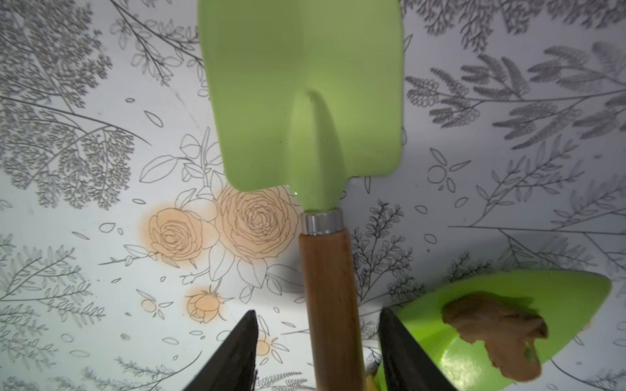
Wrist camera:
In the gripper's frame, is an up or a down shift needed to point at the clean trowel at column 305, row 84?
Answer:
up
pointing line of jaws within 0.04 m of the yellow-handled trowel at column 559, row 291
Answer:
nope
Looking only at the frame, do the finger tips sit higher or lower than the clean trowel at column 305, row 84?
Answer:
lower
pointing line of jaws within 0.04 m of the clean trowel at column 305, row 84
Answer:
nope
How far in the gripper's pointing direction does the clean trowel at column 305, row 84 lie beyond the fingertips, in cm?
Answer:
3.0 cm
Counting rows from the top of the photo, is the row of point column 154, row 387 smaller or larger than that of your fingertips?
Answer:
larger
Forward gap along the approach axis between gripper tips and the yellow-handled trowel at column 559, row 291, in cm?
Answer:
0.6 cm
